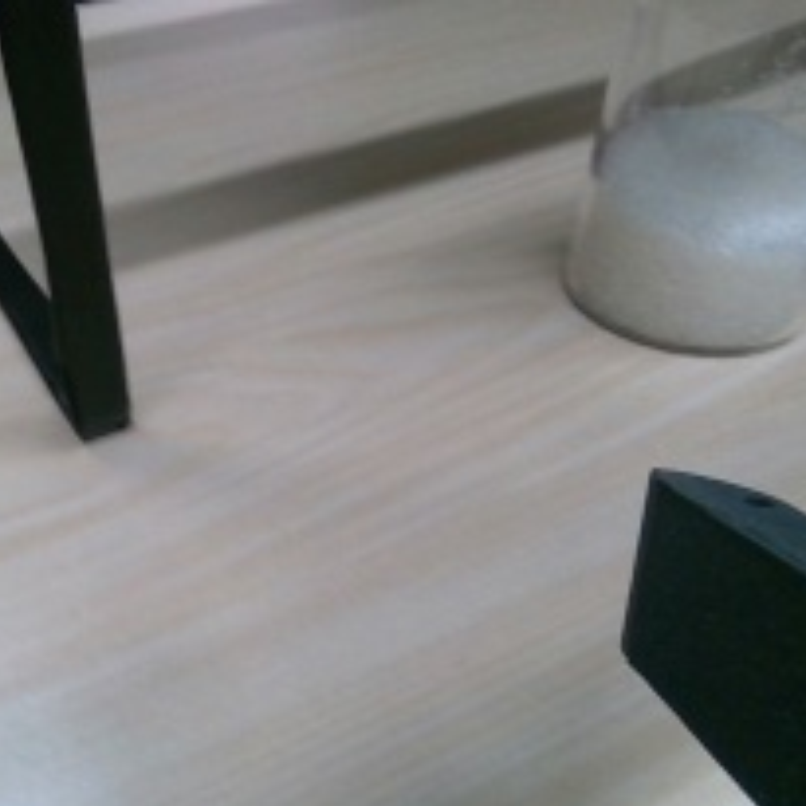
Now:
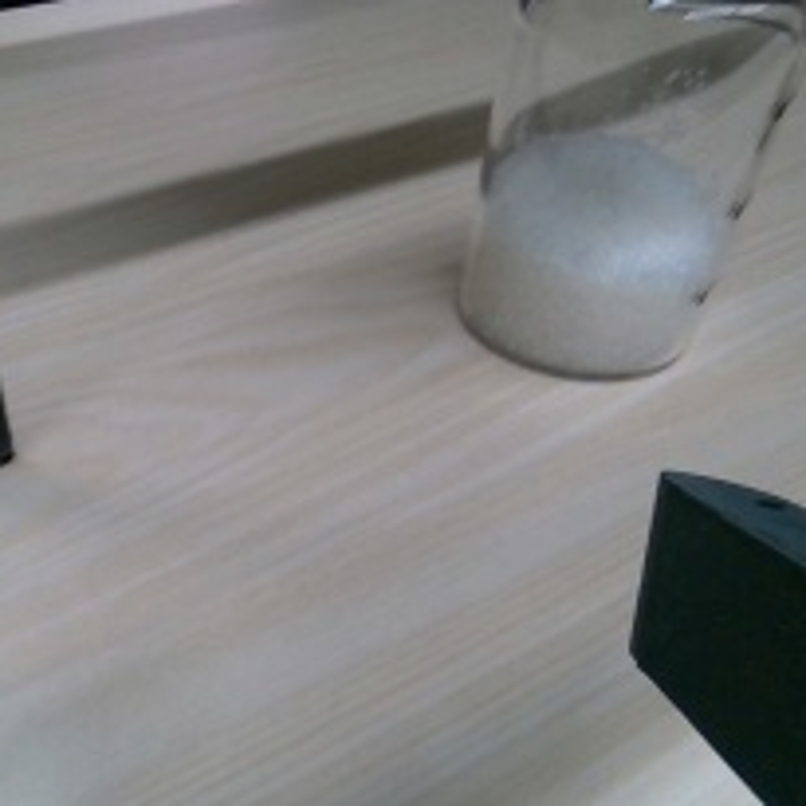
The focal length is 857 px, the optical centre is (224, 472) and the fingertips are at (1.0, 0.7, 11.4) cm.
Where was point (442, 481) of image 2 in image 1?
[553, 451]
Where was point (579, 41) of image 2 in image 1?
[704, 15]
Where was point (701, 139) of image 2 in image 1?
out of view
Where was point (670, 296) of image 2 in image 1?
[793, 269]
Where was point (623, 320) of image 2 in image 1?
[741, 293]
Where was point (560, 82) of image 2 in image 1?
[681, 56]
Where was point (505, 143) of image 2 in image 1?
[618, 120]
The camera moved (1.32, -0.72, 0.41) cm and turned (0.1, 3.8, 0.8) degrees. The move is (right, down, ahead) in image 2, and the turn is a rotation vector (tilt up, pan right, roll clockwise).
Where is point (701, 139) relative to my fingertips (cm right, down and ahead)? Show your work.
Match in image 1: out of view, so can't triangulate
Estimated depth ≈ 19.0 cm
Right of the camera ≈ 10.7 cm
Down from the camera ≈ -7.5 cm
From the fingertips = (right, down, depth) - fingertips = (10.7, -7.5, 19.0) - (1.0, 0.7, 11.4) = (9.7, -8.2, 7.6) cm
If I closed now, would that point be between the fingertips? no
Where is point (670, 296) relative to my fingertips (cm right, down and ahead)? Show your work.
Match in image 1: (793, 269)
Lens distortion: small
With the camera's turn undone = (793, 269) rotated by (-0.1, -3.8, -0.8) degrees = (712, 271)
Disparity in x = 712 - 670 = 42 px
Pixels from centre = 712 - 224 = 488 px
Depth = (focal length · move right - pixels from centre · move ahead) / disparity = (857 · 1.32 - 488 · 0.41) / 42 = (1131.24 - 200.08) / 42 = 931.16 / 42 = 22.2 cm
Right of the camera = (x - centre x) · depth / focal length = (670 - 224) · 22.2 / 857 = 11.6 cm
Down from the camera = (y - centre y) · depth / focal length = (296 - 472) · 22.2 / 857 = -4.6 cm
From the fingertips = (right, down, depth) - fingertips = (11.6, -4.6, 22.2) - (1.0, 0.7, 11.4) = (10.6, -5.3, 10.8) cm
If I closed now, would that point be between the fingertips? no
